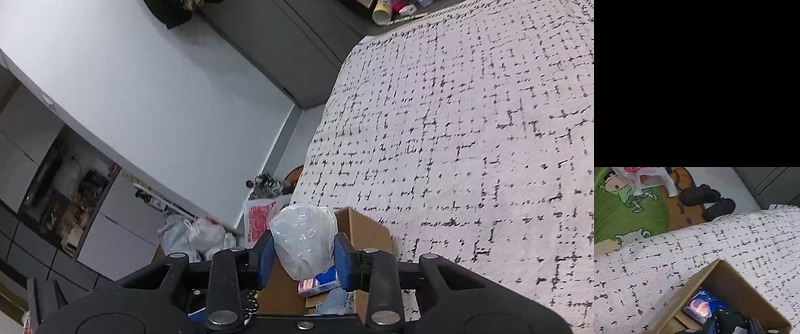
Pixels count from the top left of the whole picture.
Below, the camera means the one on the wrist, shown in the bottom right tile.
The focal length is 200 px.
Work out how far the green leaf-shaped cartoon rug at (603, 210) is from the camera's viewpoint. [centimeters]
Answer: Roughly 81 centimeters from the viewpoint.
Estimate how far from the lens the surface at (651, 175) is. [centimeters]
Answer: Depth: 91 centimeters.
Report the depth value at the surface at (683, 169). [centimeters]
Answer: Maybe 118 centimeters.
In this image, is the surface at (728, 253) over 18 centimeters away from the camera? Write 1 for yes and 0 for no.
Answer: 1
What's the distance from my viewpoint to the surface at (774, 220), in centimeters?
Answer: Its depth is about 50 centimeters.
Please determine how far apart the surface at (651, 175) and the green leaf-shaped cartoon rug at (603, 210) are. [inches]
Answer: It comes to 11 inches.
